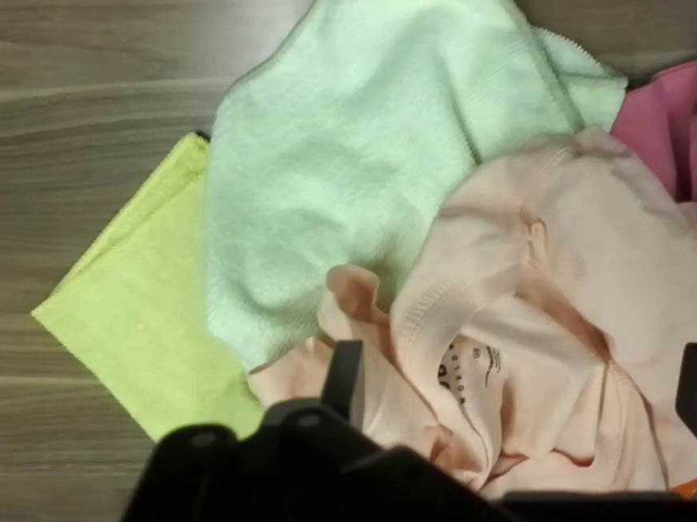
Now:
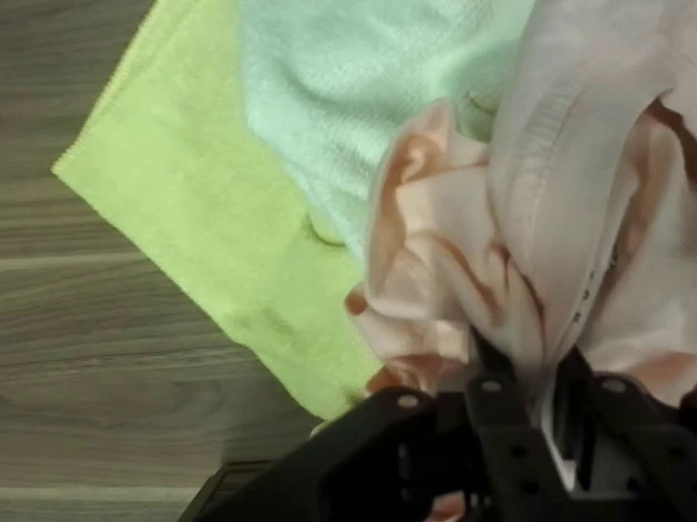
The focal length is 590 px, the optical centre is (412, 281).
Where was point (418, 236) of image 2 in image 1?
hidden
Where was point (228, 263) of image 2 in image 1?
[175, 397]
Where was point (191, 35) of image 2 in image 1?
[164, 224]
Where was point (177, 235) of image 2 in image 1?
[134, 371]
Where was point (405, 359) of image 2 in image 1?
out of view
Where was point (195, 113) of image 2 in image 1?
[161, 280]
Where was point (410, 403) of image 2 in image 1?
on the gripper
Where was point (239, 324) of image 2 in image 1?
hidden
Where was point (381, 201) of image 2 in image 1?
hidden
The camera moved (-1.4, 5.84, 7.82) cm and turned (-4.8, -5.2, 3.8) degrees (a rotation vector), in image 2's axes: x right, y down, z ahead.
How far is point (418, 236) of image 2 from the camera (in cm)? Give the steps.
Same point in image 1: hidden, so can't triangulate
Depth by eye: about 16.3 cm
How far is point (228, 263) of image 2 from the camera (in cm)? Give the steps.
Same point in image 1: (175, 397)
Lens distortion: small
Without the rotation = (175, 397) rotated by (4.8, 5.2, -3.8) degrees = (244, 357)
Parallax in y = 357 - 263 = 94 px
Pixels from centre = 357 - 281 = 76 px
Depth = (focal length * move down - pixels from centre * move ahead) / parallax = (590 * 5.84 - 76 * 7.82) / 94 = (3445.6 - 594.32) / 94 = 2851.28 / 94 = 30.3 cm
